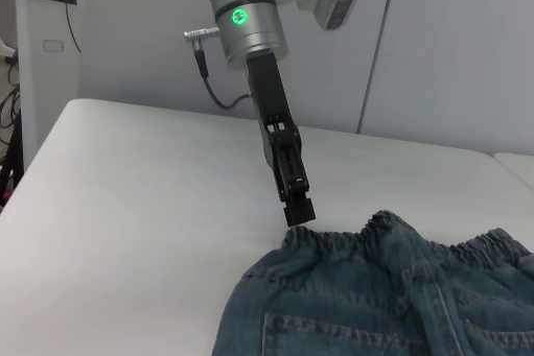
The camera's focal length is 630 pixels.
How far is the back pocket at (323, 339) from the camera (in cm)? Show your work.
Real size ≈ 9.9 cm
Edges: (263, 339), (401, 339)
Apparent size = 401 − 263 = 138 px
Distance = focal length × real size ÷ apparent size = 630 × 9.9 ÷ 138 = 45.2 cm
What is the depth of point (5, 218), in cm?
52.0
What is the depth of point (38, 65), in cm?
150.9
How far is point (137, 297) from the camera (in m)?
0.45
